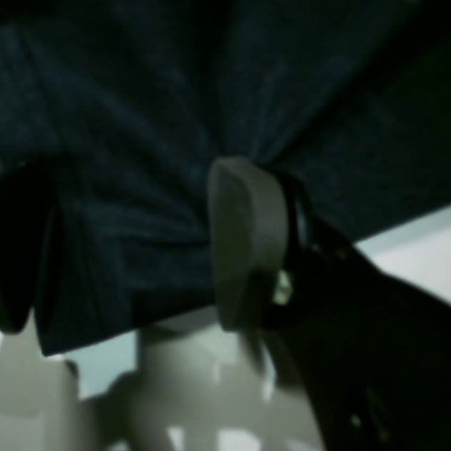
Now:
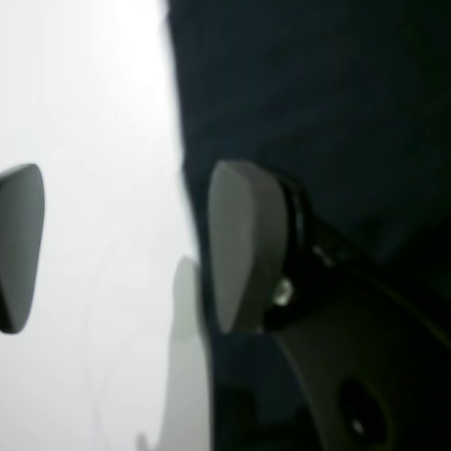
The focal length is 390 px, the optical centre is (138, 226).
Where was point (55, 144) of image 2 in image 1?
out of view
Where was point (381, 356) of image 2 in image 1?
on the gripper
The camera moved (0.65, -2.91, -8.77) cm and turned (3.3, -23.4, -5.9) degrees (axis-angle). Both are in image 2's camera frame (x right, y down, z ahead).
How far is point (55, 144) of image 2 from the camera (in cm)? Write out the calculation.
Match in image 1: out of view, so can't triangulate
Estimated depth ≈ 28.4 cm
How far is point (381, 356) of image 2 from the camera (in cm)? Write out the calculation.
Match in image 1: it moves with the camera, so can't triangulate
Estimated depth ≈ 6.1 cm
